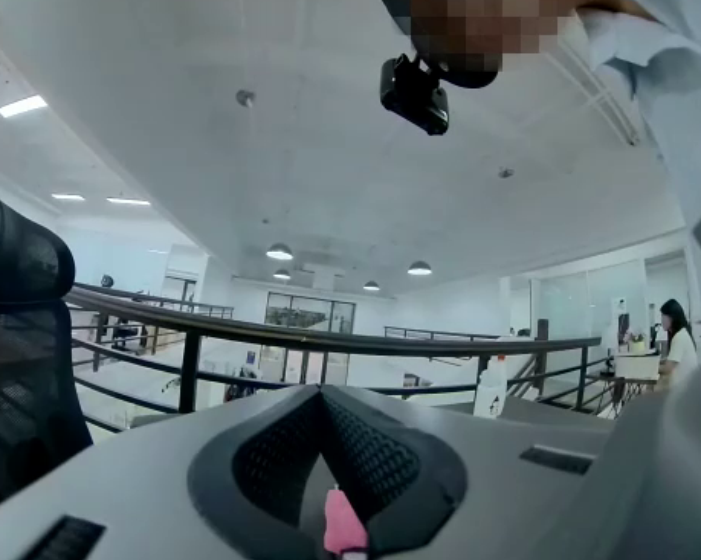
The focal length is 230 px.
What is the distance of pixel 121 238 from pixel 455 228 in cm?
762.2

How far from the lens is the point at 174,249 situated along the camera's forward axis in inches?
176.80

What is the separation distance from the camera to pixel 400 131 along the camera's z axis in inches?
106.73

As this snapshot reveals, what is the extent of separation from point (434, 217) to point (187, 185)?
15.010ft

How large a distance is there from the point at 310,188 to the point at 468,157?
270.1cm

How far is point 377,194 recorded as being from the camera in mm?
4141

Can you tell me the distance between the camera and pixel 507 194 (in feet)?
12.121

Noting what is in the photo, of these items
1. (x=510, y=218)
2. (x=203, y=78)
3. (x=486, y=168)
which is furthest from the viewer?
(x=510, y=218)

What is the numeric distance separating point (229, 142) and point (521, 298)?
22.060 feet

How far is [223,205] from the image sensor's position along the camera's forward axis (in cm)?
379.6

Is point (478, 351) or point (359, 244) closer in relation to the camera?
point (478, 351)

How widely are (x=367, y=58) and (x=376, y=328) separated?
6.696m

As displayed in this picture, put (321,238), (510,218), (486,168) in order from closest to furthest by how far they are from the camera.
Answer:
1. (486,168)
2. (510,218)
3. (321,238)

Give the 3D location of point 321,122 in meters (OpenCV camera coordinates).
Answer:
(-0.335, -2.049, 2.608)

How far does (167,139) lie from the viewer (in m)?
1.825

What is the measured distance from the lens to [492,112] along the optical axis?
7.178ft

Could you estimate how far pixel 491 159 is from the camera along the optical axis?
2970mm

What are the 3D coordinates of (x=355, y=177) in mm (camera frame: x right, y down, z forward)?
(103, -1742, 3723)

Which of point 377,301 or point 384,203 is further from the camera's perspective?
point 377,301

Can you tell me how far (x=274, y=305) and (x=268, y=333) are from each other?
20.380 ft

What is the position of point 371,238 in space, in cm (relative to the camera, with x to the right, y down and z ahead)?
(55.9, -105.9, 588.9)

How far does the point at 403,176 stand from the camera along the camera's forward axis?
11.840 feet

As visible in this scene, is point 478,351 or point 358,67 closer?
point 478,351
